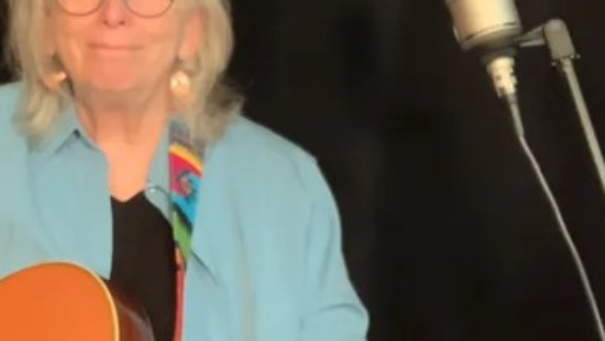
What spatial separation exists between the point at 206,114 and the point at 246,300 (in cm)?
26

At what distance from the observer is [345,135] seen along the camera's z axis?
1.70 m

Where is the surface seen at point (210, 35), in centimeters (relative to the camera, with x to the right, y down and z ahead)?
(-13, -18, 158)

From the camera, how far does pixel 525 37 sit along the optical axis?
124 centimetres

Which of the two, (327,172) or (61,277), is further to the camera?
(327,172)

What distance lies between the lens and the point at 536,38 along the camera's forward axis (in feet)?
4.09

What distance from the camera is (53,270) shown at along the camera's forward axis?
1.31 meters

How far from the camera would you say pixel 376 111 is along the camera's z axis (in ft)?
5.54

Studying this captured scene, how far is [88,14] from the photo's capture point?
1.45 meters

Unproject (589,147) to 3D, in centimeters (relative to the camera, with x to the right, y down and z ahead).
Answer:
(30, -2, 124)

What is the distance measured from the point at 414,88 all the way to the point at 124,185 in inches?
17.5

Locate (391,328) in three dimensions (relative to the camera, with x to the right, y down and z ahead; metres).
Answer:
(0.13, 0.23, 1.68)

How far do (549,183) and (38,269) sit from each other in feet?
2.37

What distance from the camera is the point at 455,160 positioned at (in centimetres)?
167

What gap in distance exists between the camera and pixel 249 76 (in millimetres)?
1714

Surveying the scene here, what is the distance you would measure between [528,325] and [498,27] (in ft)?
1.84

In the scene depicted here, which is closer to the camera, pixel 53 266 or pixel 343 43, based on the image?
pixel 53 266

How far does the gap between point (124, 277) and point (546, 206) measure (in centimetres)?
60

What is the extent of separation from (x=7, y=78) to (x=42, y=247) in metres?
0.43

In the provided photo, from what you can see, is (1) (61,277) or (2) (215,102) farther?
(2) (215,102)

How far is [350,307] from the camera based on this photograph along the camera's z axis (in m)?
1.54
